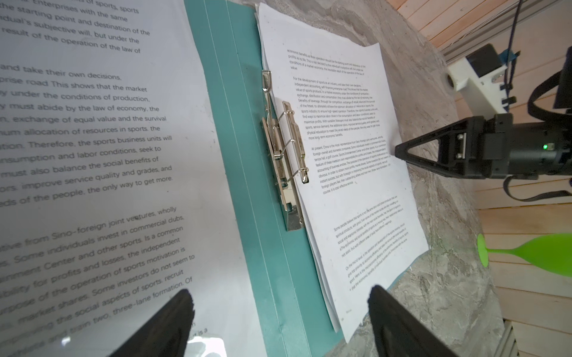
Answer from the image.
> From the spot where the gripper fingertips meet, where is the metal spine clip? I want three numbers in cm, along the camera axes x forward, y right, z down.
(8.9, -0.8, -10.2)
> Along the camera's axes (x forward, y right, z down), how many cm is the teal folder from the gripper's fingertips in x, in y, and in z? Make each value positive if it lies on that axis's positive side of the fingertips.
(7.4, 1.6, 6.8)
